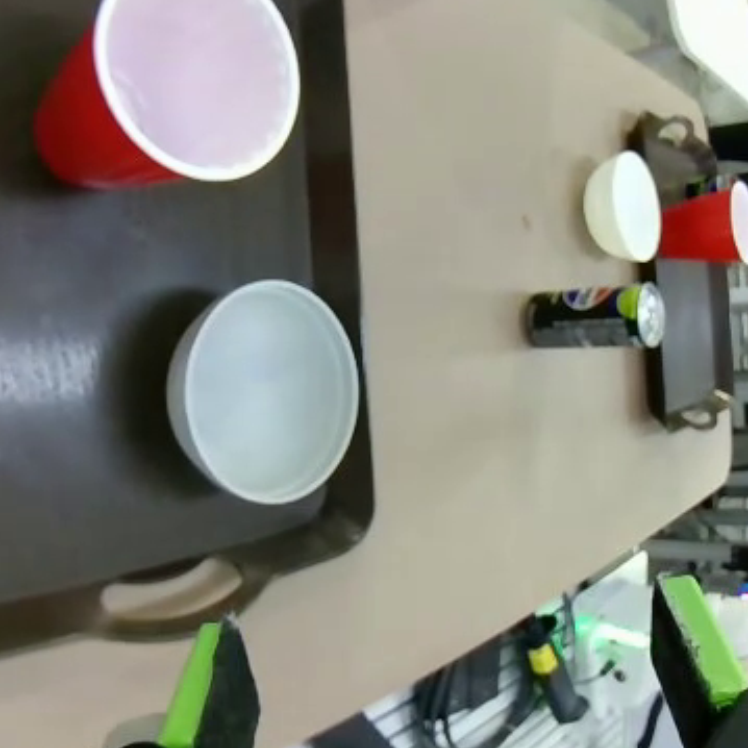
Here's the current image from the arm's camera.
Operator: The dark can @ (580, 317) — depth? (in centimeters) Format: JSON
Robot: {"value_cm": 62.5}
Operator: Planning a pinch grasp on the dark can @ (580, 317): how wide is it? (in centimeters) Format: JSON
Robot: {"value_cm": 5.0}
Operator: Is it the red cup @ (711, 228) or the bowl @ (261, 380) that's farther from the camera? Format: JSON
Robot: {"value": "red cup"}
